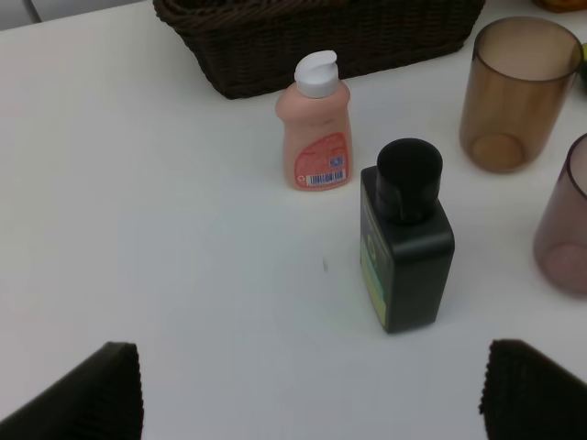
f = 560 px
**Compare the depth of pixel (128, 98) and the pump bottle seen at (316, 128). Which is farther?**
pixel (128, 98)

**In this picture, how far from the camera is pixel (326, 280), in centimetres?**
40.6

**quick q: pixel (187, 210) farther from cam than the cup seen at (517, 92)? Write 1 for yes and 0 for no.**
1

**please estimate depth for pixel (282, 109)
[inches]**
15.5

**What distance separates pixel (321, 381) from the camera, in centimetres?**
36.3

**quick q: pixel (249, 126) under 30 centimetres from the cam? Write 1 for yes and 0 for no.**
0

